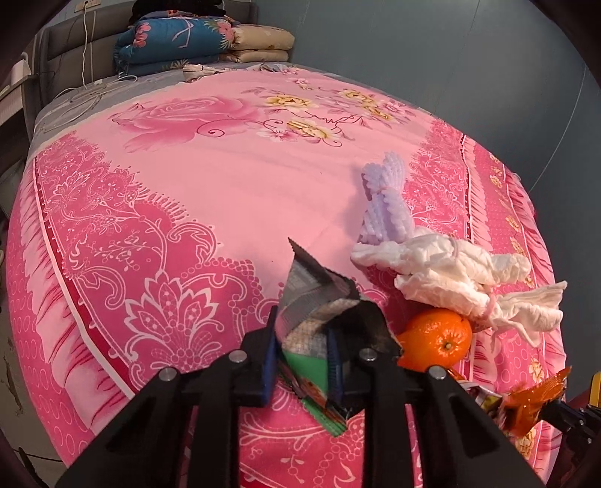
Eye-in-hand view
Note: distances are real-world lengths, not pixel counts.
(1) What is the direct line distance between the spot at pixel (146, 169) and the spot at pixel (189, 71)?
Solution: 60.2 centimeters
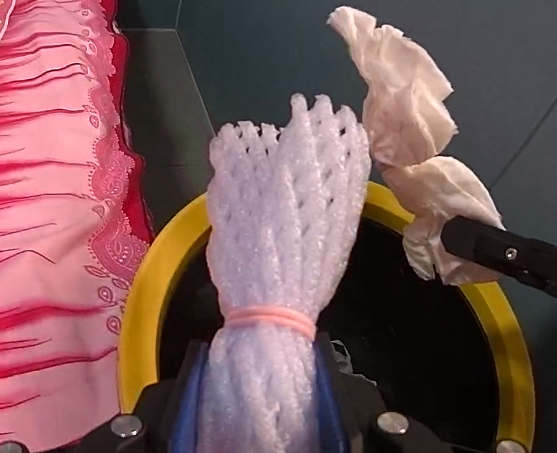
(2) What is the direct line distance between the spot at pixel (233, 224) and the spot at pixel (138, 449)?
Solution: 6.9 centimeters
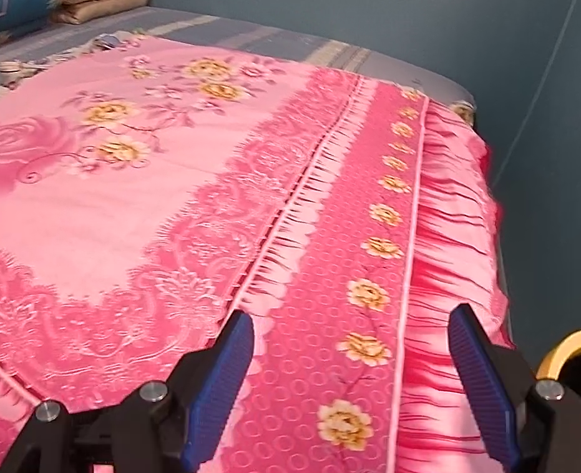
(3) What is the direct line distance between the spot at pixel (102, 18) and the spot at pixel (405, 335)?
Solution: 186.8 centimeters
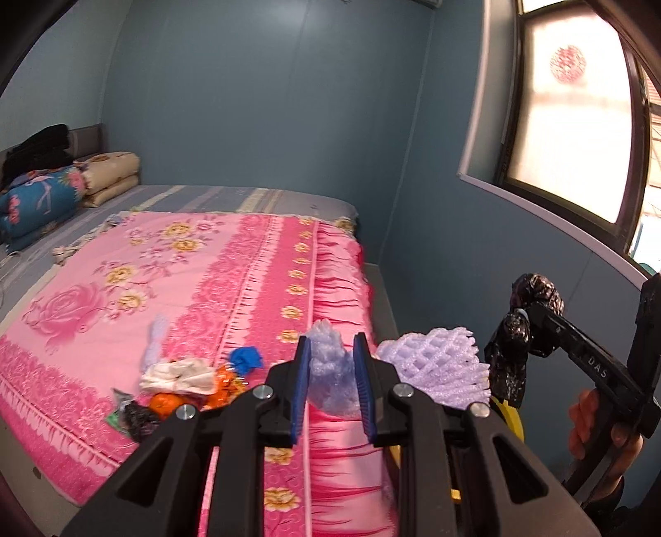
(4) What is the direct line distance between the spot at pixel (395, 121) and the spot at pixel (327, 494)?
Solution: 185.3 centimeters
